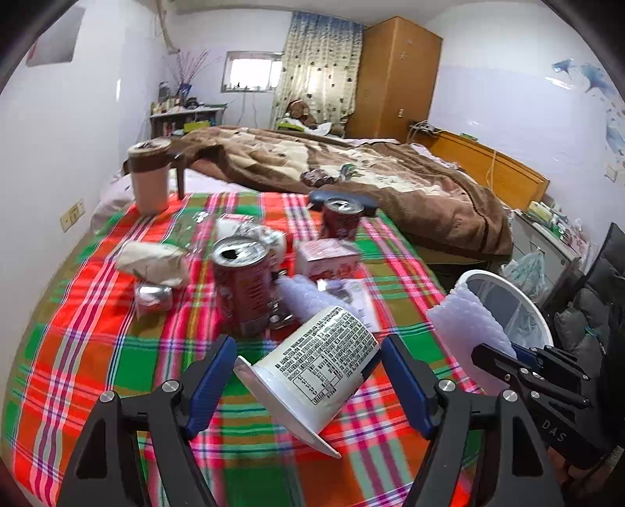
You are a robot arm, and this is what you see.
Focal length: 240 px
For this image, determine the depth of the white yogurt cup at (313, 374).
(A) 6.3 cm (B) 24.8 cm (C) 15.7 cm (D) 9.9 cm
D
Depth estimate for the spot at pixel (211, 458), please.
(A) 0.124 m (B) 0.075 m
A
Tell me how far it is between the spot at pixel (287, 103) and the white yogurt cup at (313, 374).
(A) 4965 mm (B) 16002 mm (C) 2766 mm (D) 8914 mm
C
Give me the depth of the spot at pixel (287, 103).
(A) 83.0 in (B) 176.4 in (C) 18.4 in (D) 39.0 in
A
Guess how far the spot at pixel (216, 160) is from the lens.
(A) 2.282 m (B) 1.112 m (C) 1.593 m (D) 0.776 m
D
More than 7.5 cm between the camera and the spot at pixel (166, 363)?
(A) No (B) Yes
B
